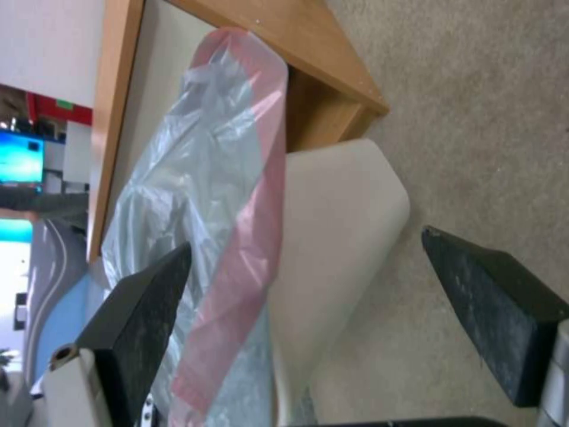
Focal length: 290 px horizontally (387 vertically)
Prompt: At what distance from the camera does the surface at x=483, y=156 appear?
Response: 42.1 cm

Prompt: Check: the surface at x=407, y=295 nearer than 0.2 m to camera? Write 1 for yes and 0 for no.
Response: 0

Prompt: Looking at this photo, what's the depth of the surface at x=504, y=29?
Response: 41.2 cm

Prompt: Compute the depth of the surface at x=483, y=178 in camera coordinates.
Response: 41.7 cm

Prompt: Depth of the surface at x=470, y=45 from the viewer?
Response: 44.6 cm

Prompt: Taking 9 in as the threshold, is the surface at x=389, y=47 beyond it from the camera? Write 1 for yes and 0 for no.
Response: 1

